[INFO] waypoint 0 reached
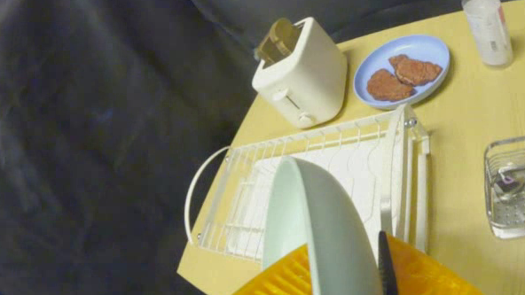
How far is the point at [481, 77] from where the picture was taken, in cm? The depth of the point at [481, 77] is 36.4 centimetres.
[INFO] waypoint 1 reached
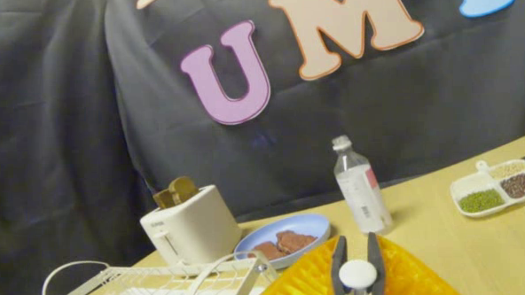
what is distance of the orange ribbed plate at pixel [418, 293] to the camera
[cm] Along the camera's viewing axis, the orange ribbed plate at pixel [418, 293] is 8.1 centimetres out.
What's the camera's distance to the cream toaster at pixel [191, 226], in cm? The estimated depth of the cream toaster at pixel [191, 226] from the camera is 54.8 centimetres.
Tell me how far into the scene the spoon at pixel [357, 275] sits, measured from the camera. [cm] Looking through the camera, the spoon at pixel [357, 275] is about 9.9 centimetres away.
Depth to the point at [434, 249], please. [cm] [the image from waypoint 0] Seen from the camera, the point at [434, 249] lies at a depth of 29.7 centimetres.
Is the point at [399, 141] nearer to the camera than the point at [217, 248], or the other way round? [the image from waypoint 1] Measured from the camera, the closer of the point at [217, 248] and the point at [399, 141] is the point at [217, 248].
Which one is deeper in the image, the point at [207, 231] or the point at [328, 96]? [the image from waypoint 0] Measured from the camera, the farther of the point at [328, 96] and the point at [207, 231] is the point at [207, 231].
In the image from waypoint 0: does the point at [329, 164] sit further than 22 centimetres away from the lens yep
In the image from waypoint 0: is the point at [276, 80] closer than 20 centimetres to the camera nope
